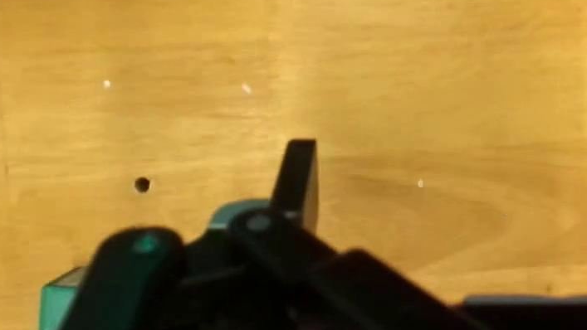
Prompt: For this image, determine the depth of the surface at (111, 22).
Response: Approximately 37.8 cm.

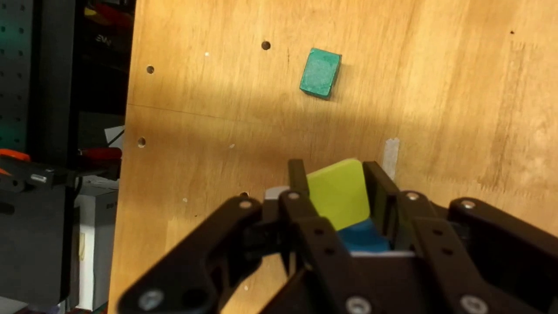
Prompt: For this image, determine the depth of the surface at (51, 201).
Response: Approximately 39.2 cm.

